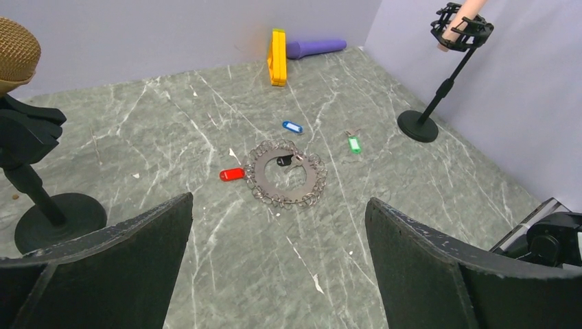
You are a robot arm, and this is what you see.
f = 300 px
**What distance is there between the surface at column 130, row 309 and the surface at column 71, row 108?
(A) 64.7 centimetres
(B) 42.9 centimetres
(C) 28.5 centimetres**
(A) 64.7 centimetres

**distance from camera to the surface at column 214, row 275?
(A) 91.1 centimetres
(B) 44.3 centimetres**
(B) 44.3 centimetres

**What distance separates the surface at column 148, row 229 from the camera?
(A) 6.9 centimetres
(B) 15.2 centimetres
(C) 10.3 centimetres**
(C) 10.3 centimetres

**Say the depth of the surface at column 557, row 49.
(A) 123.4 centimetres
(B) 245.8 centimetres
(C) 62.0 centimetres**
(C) 62.0 centimetres

**which one is more distant the surface at column 130, row 309 or the surface at column 71, row 108
(A) the surface at column 71, row 108
(B) the surface at column 130, row 309**
(A) the surface at column 71, row 108

**In this photo, does the surface at column 309, row 126 lie less than 100 centimetres from the point the shot was taken from?
(A) Yes
(B) No**
(A) Yes

**Tell me how far it is between the surface at column 557, row 49 and the surface at column 426, row 250.
(A) 164.4 centimetres
(B) 80.0 centimetres**
(B) 80.0 centimetres

